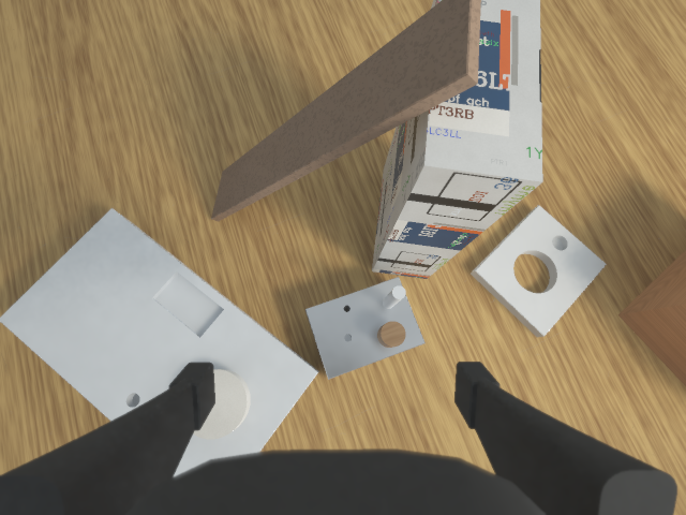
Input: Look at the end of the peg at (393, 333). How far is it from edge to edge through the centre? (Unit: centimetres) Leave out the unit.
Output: 1.7
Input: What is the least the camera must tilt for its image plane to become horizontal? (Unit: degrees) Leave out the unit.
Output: 16
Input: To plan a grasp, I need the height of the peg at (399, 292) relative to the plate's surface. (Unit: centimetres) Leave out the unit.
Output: 4.4
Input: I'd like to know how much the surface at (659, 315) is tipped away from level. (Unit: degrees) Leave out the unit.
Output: 90
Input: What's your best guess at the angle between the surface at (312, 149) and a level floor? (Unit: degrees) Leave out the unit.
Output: 53
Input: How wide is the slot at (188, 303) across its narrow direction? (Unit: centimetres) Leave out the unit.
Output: 2.5
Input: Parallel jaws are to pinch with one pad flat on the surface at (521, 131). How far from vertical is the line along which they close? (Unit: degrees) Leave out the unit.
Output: 0
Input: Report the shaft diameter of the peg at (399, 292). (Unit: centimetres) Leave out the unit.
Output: 0.9
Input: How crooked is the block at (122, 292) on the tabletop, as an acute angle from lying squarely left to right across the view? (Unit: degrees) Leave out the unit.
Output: 37
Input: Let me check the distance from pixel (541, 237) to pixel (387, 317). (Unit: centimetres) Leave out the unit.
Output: 15.5
